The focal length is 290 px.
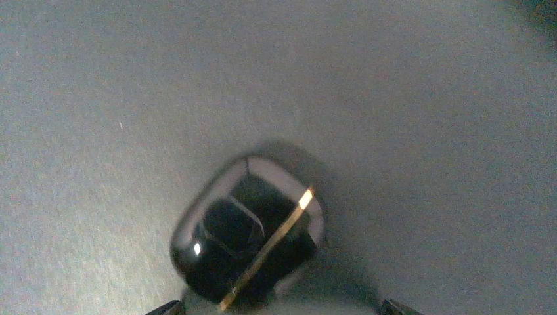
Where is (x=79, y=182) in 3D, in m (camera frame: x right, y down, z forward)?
(-0.079, 0.010, 0.114)

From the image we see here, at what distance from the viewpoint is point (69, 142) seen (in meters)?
0.115

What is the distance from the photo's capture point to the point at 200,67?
0.118m

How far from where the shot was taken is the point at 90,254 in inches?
4.40

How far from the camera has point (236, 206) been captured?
95 mm

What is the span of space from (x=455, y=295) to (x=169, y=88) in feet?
0.468

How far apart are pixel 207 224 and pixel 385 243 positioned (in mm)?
70

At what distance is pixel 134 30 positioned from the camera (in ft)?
0.391

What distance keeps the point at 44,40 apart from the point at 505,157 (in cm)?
19.9

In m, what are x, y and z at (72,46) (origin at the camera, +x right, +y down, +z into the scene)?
(-0.085, -0.047, 0.119)

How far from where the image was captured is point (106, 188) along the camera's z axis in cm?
11.4

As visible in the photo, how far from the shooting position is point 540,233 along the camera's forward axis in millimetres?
114

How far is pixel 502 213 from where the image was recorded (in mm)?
114

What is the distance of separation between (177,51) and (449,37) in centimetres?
11.6

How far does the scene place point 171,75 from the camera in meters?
0.118

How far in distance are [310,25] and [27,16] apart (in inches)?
4.72

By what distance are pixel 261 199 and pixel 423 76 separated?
85mm

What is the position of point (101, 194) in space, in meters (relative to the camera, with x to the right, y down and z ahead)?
(-0.070, 0.015, 0.114)
